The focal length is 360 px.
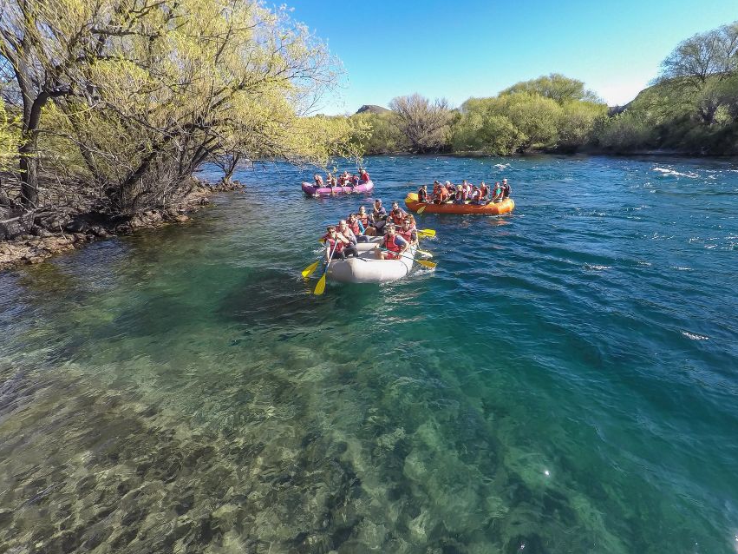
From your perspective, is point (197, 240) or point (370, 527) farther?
point (197, 240)

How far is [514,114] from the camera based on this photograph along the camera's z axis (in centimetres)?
4904

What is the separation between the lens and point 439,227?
55.7ft

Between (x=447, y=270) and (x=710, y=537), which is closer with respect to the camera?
(x=710, y=537)

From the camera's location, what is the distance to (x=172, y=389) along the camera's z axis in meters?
6.58

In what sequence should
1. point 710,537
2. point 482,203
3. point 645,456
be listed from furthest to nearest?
point 482,203, point 645,456, point 710,537

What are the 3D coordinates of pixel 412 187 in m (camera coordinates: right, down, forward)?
(3.58, -7.04, 28.91)

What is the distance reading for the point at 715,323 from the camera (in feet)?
23.1

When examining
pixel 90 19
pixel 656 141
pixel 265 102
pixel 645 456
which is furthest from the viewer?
pixel 656 141

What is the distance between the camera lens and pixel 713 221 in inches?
550

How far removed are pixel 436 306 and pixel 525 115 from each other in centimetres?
4851

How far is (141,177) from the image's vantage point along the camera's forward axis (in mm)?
16755

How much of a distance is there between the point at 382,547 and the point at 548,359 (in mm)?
4529

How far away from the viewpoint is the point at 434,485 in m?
4.45

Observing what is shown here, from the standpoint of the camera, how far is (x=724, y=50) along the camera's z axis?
116 ft

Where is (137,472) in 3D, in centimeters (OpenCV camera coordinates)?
(-300, 257, 496)

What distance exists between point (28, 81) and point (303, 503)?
1325cm

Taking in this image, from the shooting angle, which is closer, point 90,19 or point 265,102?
point 90,19

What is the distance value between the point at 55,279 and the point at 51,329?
3.83 metres

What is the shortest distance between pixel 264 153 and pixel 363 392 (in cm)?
1251

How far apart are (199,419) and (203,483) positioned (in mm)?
1268

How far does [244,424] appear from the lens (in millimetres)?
5685

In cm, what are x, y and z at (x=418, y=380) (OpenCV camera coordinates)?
(91, 186, 640)
